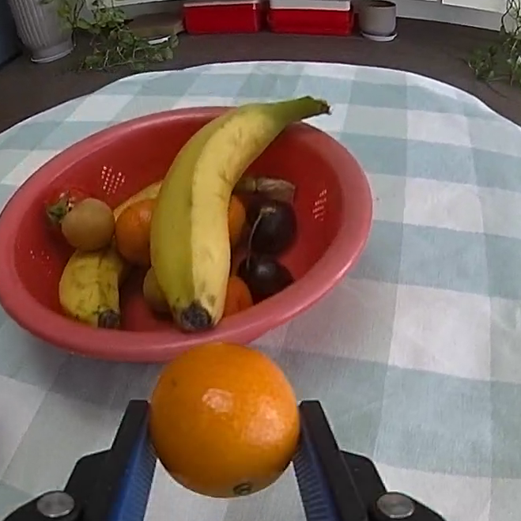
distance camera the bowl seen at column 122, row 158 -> Close to 0.304 m.
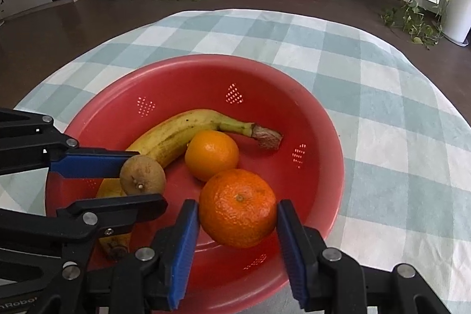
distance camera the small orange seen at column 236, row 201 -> Close to 0.112 m.
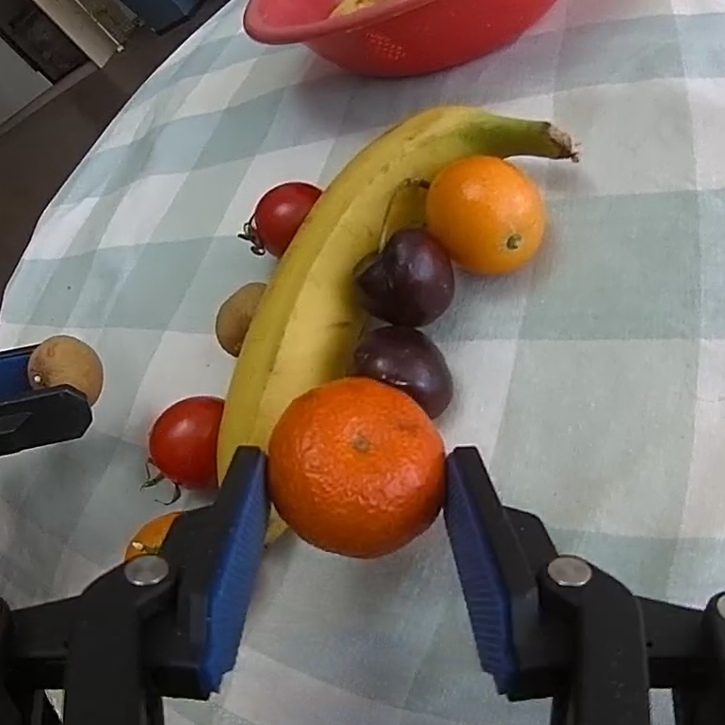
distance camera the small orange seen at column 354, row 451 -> Close to 0.110 m.
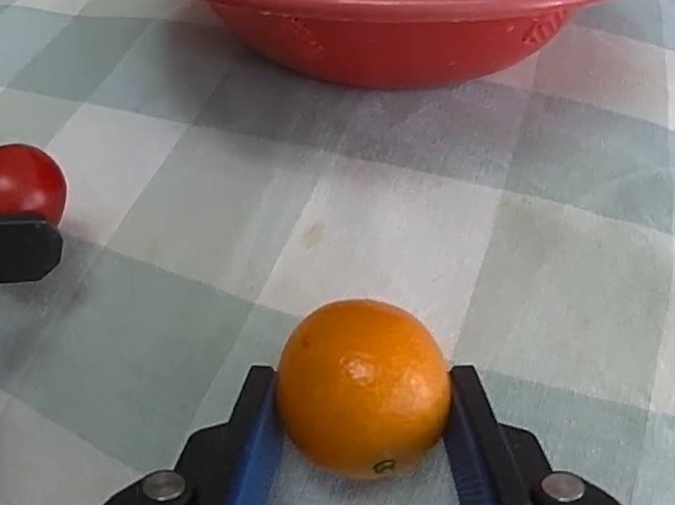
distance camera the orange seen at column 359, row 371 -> Close to 0.102 m.
